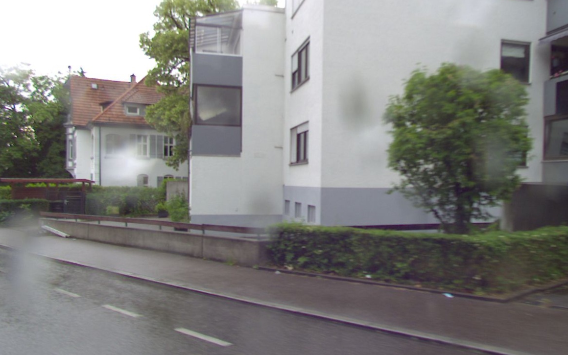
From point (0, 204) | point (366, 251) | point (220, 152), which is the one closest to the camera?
point (366, 251)

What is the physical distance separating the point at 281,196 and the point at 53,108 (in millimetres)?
41892

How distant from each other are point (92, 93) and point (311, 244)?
148 feet

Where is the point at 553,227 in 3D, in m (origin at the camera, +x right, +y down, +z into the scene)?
(4.52, 0.82, 7.94)

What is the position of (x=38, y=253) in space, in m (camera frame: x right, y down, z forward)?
(-7.07, 2.14, 14.49)

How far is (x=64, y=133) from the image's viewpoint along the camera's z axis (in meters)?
55.2

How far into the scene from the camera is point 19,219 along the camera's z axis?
2757 centimetres

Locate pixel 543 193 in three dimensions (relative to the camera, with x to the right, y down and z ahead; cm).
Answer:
(484, 29, 884)

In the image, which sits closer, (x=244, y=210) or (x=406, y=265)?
(x=406, y=265)

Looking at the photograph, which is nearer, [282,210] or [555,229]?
[555,229]

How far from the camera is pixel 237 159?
65.6ft

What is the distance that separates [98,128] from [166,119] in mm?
11383

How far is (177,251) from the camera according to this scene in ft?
39.6

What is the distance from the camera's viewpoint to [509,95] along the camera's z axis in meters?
8.17

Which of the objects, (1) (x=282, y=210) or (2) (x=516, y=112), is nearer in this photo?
(2) (x=516, y=112)

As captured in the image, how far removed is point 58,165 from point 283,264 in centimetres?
5046

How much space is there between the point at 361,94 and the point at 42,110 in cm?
4683

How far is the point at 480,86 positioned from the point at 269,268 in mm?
5042

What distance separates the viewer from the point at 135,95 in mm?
45518

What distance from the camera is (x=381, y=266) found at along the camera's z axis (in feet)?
26.5

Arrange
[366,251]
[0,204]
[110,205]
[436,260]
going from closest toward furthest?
[436,260], [366,251], [0,204], [110,205]

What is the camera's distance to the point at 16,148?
54.9 meters

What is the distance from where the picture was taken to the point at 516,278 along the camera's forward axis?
6.93 meters
